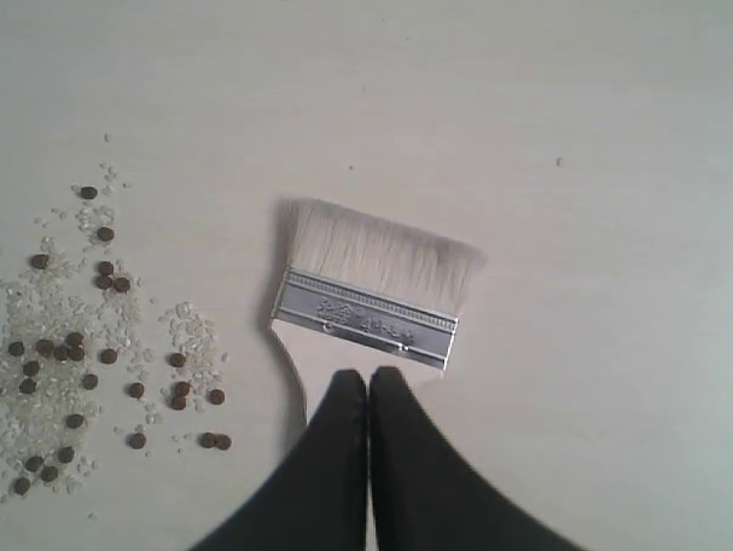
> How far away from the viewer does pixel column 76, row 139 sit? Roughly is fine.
around 13 inches
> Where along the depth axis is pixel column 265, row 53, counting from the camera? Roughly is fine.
around 13 inches
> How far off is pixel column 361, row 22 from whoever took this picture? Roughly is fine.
around 13 inches
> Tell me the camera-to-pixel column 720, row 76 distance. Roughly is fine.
around 13 inches
